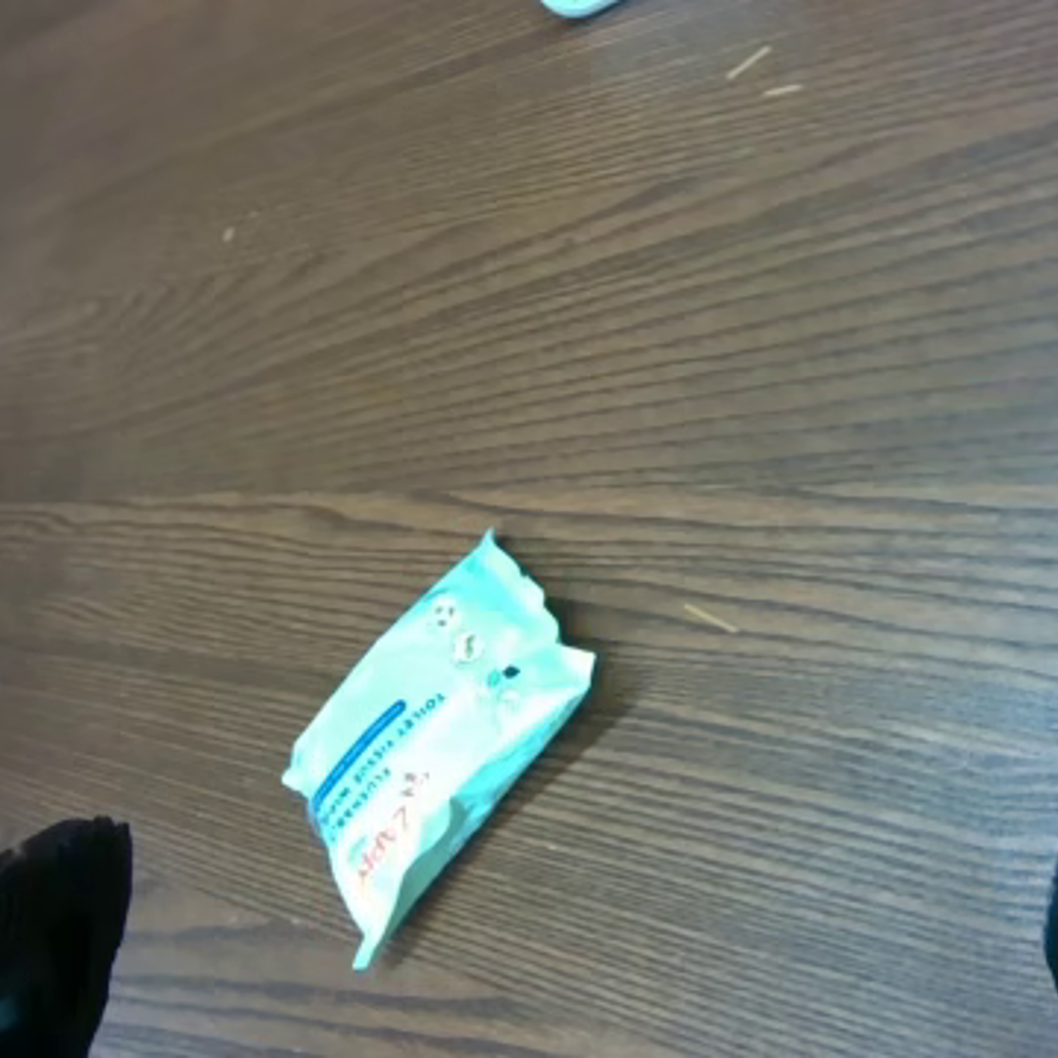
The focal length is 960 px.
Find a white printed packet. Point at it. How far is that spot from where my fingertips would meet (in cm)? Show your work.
Where the fingertips would meet: at (580, 874), depth ≈ 9.5 cm
White printed packet: at (462, 689), depth ≈ 30.0 cm
Ahead = object depth - fingertip depth = 30.0 - 9.5 = 20.5 cm
Right of the fingertips ≈ -3.7 cm
Down from the fingertips ≈ 1.7 cm
Total distance = √(ahead² + right² + down²) = √(20.5² + (-3.7)² + 1.7²) = 20.9 cm
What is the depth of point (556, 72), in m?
0.407
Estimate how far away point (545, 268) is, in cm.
37.5
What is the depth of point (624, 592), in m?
0.313
